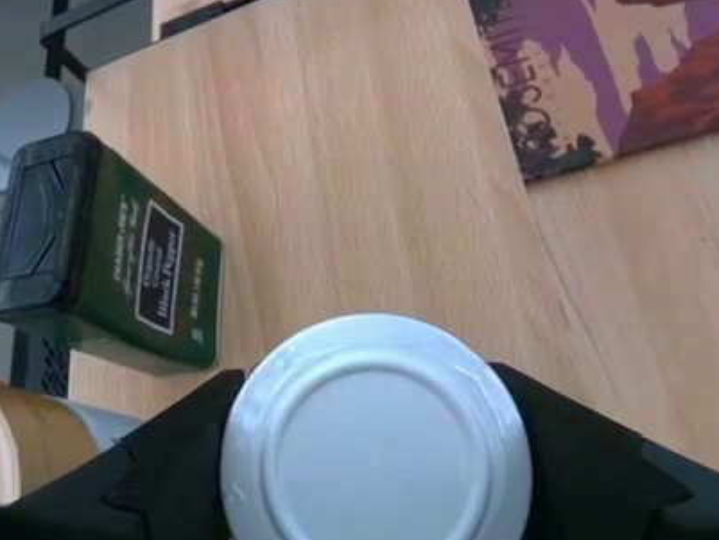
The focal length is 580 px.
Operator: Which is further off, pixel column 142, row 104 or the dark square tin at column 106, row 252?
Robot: Pixel column 142, row 104
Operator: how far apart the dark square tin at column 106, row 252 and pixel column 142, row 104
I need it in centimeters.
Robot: 14.4 centimeters
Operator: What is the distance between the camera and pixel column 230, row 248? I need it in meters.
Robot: 0.236 meters
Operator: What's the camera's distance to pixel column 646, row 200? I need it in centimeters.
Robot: 34.4 centimeters
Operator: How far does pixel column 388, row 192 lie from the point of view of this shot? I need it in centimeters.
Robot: 22.4 centimeters
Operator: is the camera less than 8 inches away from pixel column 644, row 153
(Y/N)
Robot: N
